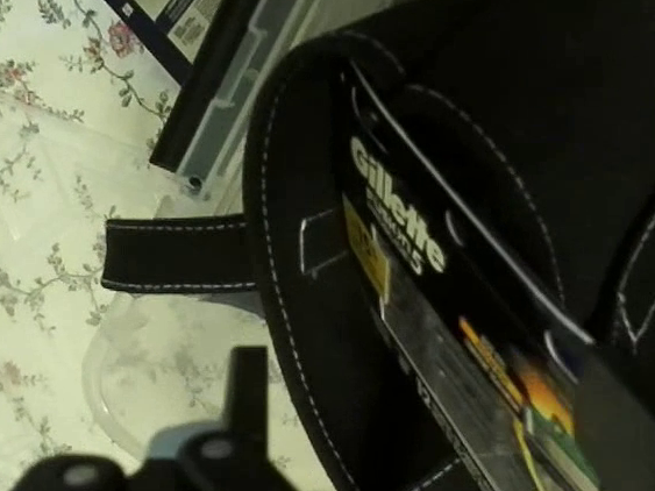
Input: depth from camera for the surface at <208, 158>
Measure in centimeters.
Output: 34.9 cm
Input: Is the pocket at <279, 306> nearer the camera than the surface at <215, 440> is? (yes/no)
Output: no
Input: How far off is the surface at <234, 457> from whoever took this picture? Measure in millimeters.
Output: 119 mm
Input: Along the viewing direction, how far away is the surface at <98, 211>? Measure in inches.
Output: 27.5 in
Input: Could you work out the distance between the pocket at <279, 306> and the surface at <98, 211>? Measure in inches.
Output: 16.7 in
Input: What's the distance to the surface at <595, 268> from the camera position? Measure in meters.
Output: 0.315 m
